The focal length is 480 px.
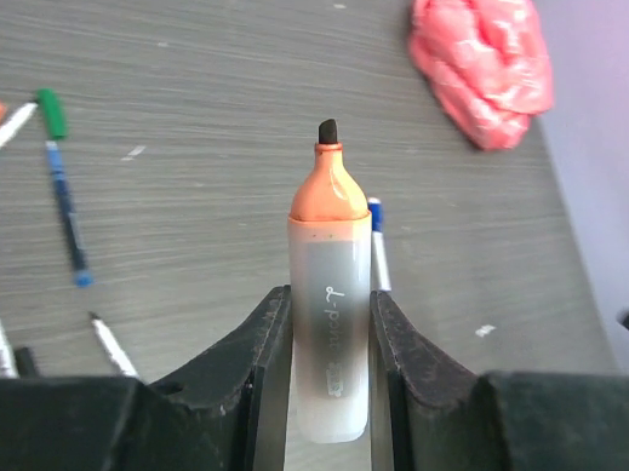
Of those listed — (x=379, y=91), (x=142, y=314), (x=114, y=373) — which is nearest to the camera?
(x=114, y=373)

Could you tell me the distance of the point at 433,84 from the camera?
2.151ft

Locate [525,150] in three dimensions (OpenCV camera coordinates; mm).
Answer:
(342, -137, 756)

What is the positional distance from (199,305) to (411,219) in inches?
11.15

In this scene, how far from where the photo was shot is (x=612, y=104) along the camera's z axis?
2.462 ft

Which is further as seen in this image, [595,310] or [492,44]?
[595,310]

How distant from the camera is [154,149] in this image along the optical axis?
1.417 feet

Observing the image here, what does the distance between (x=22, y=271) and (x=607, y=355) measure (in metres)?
0.781

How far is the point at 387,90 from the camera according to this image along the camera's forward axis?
0.621m

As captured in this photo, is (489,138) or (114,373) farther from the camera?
(489,138)

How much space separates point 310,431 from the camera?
0.146m

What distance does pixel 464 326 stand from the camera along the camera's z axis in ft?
1.869

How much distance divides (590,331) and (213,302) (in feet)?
1.960

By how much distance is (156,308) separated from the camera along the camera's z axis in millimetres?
392

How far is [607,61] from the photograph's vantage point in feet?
2.469

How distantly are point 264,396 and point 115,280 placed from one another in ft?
1.107

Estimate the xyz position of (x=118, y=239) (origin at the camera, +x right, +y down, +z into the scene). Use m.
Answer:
(-0.160, 0.003, 0.393)

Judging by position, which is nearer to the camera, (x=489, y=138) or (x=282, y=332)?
(x=282, y=332)

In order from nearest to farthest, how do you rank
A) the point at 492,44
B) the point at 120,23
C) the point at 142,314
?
the point at 142,314
the point at 120,23
the point at 492,44

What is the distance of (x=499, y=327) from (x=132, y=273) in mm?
450

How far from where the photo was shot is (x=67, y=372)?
34.7 centimetres

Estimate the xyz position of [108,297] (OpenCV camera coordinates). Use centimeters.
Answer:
(-16.1, 4.9, 37.6)

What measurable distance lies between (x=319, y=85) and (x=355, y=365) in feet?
1.547
